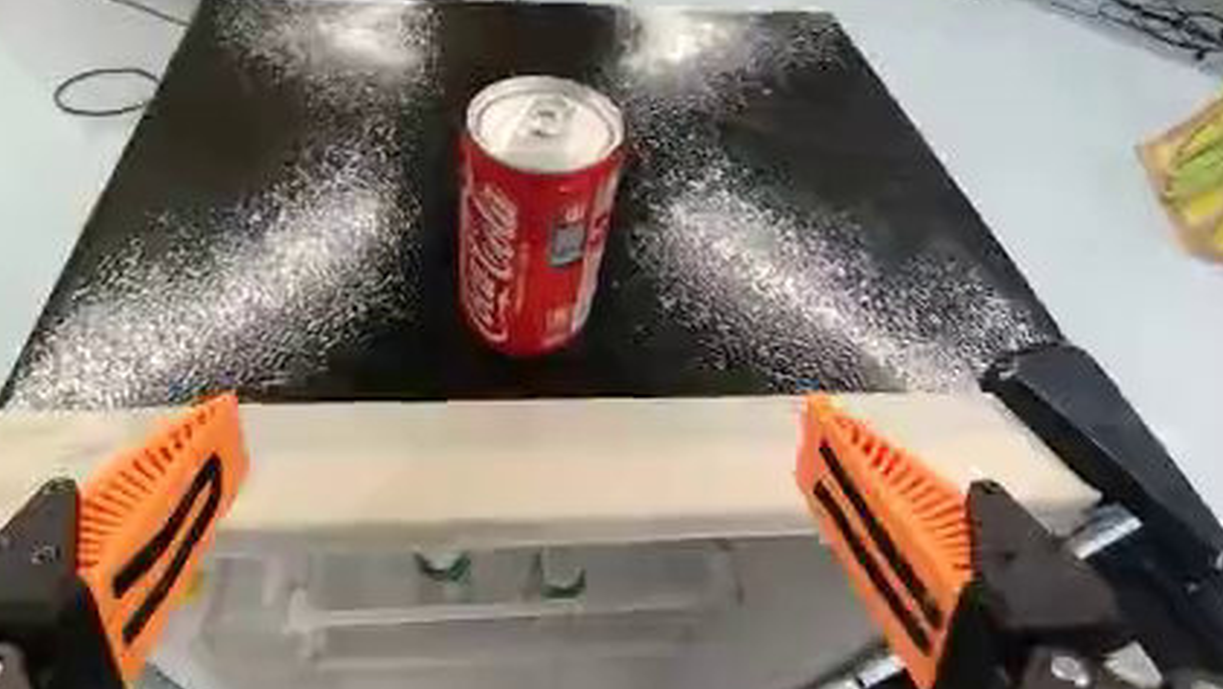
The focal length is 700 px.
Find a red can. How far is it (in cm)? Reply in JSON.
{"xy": [541, 138], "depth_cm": 23.9}
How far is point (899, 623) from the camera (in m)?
0.134
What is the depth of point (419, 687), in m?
0.706
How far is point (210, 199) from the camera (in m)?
0.355
